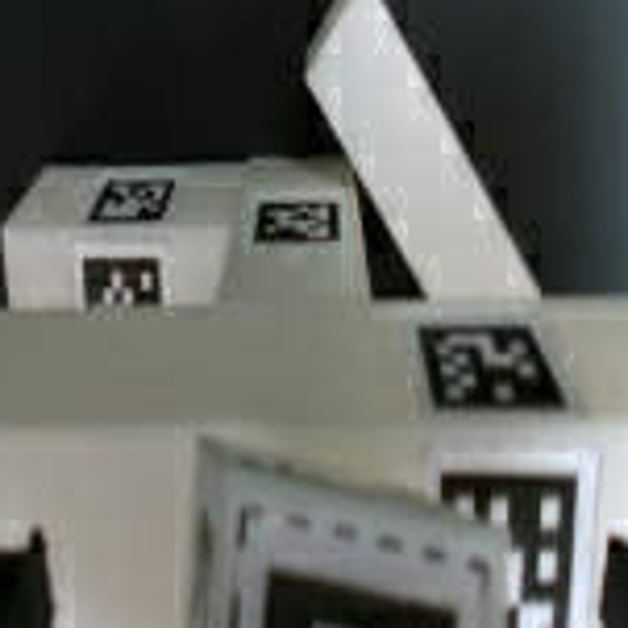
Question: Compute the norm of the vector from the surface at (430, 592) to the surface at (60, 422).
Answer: about 5.8 centimetres

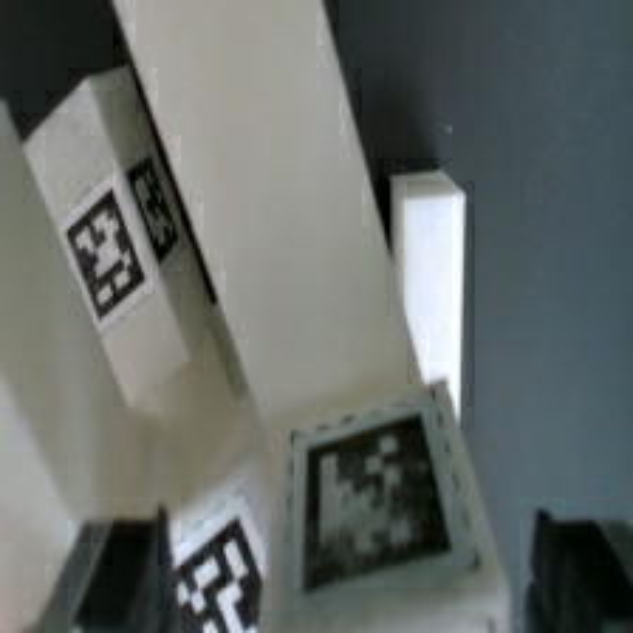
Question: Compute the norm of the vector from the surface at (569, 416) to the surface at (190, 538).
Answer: about 17.3 centimetres

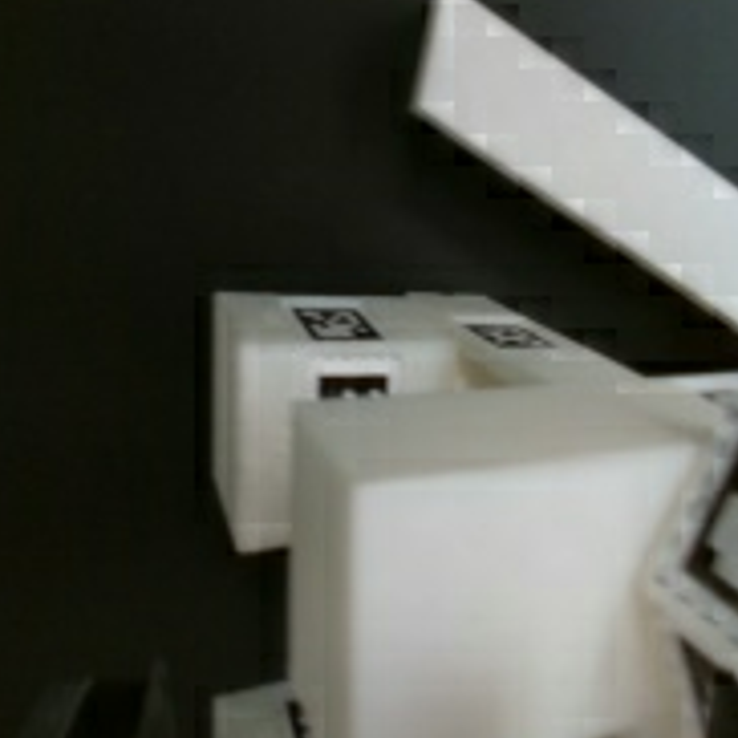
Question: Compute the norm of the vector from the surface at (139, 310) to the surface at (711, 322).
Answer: about 19.4 centimetres

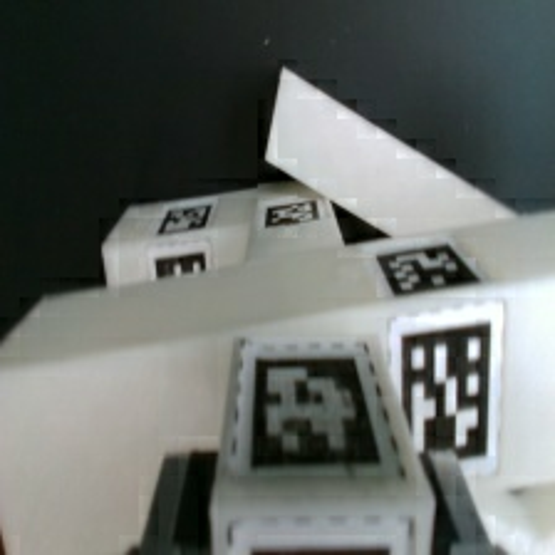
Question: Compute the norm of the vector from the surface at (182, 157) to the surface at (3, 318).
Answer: about 10.0 centimetres

